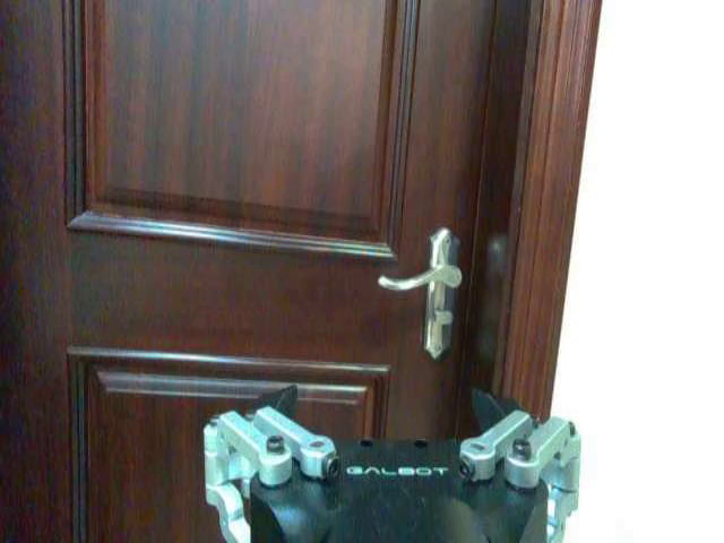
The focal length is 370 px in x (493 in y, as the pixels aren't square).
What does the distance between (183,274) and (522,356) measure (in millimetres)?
448

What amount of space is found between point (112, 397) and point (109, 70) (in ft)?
1.056

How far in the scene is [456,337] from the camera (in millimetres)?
550

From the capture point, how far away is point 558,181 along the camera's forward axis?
1.426 feet

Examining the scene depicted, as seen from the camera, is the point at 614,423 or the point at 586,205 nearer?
the point at 586,205

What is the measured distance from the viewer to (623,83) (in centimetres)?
45.5

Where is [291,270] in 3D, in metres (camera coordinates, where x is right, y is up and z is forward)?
(-0.106, 0.006, 0.512)

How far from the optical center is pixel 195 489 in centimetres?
52.8

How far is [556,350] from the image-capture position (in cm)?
45.2

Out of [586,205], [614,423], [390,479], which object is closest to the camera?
[390,479]

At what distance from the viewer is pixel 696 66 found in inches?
18.43

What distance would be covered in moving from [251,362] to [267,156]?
0.216 m

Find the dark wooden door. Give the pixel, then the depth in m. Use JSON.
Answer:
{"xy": [236, 169], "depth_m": 0.491}

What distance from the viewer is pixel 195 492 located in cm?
52.9

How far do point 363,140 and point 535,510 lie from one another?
1.467 feet

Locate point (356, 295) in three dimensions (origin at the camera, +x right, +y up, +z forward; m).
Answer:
(-0.015, -0.021, 0.528)

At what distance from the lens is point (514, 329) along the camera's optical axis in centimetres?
45.3
